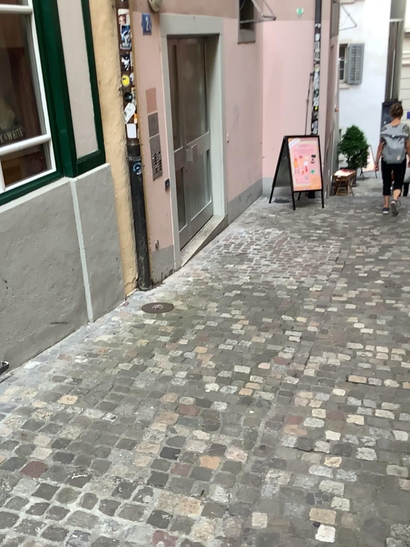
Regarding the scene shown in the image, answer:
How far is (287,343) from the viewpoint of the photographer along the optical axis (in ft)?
12.9

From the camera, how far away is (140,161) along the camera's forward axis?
4.68 metres

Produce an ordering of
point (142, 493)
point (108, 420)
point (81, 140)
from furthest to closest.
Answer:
point (81, 140)
point (108, 420)
point (142, 493)

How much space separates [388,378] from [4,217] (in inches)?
95.2

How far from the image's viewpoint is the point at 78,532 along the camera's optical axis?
82.6 inches

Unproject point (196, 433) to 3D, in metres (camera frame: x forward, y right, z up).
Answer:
(2.77, -0.04, -0.78)

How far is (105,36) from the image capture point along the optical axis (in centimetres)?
387

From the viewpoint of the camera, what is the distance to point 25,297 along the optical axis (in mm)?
3386

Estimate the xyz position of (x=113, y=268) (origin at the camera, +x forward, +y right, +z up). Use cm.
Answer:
(448, -72, 4)

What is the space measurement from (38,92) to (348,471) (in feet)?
9.13

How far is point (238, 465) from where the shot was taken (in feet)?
8.30

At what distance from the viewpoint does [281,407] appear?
9.97 feet

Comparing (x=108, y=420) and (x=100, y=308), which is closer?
(x=108, y=420)

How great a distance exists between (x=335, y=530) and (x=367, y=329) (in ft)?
7.31

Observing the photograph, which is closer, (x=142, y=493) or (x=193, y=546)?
(x=193, y=546)

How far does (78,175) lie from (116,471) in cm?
216

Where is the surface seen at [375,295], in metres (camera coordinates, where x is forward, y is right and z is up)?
(4.94, 1.48, -0.19)

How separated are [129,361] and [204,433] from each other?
3.13 ft

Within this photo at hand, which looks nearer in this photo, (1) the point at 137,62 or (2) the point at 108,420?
(2) the point at 108,420

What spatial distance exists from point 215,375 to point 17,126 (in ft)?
6.40

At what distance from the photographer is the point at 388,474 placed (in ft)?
8.12

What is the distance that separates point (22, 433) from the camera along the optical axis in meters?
2.70

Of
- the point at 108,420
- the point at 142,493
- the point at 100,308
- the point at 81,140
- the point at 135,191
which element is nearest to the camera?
the point at 142,493
